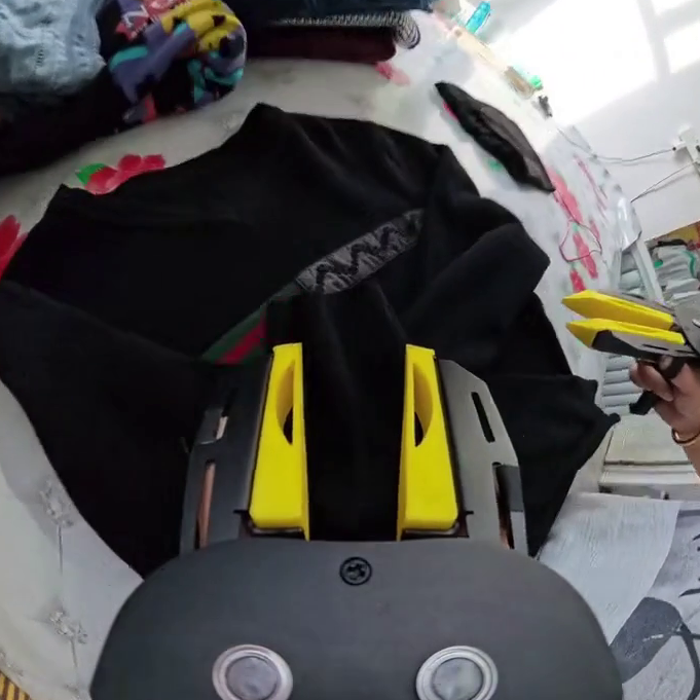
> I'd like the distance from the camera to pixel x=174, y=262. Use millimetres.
179
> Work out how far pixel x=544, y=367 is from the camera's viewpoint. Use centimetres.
31.1
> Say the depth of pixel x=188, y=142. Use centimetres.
20.8
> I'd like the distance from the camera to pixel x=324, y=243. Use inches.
9.1
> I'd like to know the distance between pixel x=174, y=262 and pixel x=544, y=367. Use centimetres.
39.9
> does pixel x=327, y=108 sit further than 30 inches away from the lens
no
